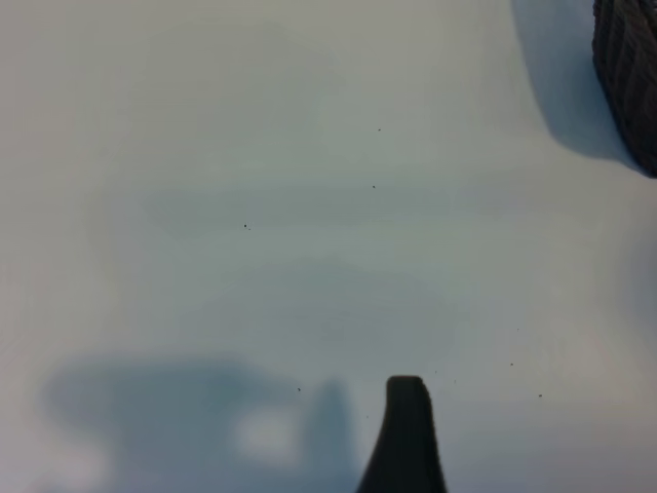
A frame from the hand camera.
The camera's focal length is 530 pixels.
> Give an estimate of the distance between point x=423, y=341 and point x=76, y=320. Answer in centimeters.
I'd say 18.0 centimeters.
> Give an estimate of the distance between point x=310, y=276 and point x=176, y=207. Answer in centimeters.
I'd say 9.0 centimeters.
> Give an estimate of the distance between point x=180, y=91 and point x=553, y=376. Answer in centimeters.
I'd say 28.0 centimeters.
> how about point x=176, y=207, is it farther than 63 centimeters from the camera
no
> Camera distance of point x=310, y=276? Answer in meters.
Maybe 0.288 meters.
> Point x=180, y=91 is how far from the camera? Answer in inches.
About 13.8 inches.
